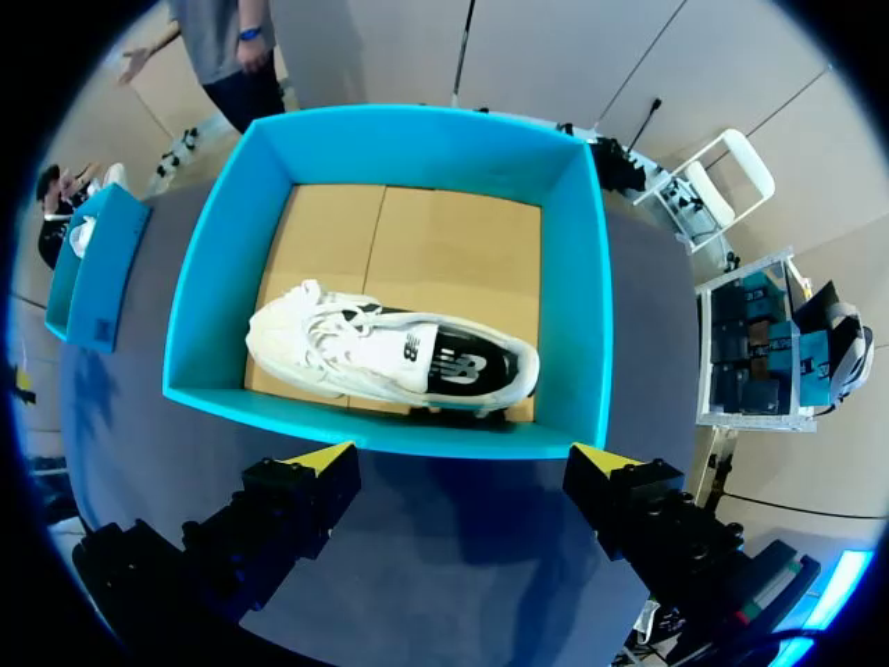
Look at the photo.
Input: please estimate depth for the shoebox @ (442, 167)
Output: 30.3 centimeters
Input: For a 10 centimeters opening, is the shoe @ (331, 343) narrow enough? Write 1 for yes and 0 for no.
Output: 1
Input: Along the viewing direction, how far away is the shoe @ (331, 343)?
Output: 22.5 centimeters
Input: How far is it from the shoebox @ (442, 167) over to the shoe @ (331, 343)?
Output: 23.8 centimeters
